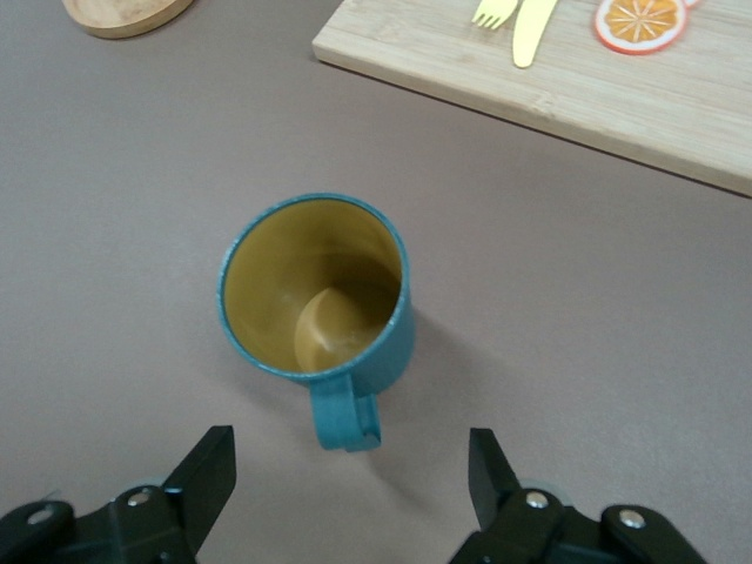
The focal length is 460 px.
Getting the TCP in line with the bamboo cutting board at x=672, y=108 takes 20.0 centimetres right and 16.6 centimetres up.
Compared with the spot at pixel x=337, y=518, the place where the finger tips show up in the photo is higher.
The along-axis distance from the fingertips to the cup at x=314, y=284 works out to 11.4 centimetres.
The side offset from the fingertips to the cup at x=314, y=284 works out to 2.9 centimetres left.
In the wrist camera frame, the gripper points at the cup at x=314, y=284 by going up.
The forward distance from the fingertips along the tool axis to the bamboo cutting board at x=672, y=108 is 14.4 centimetres.
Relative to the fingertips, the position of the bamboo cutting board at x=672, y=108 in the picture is higher.
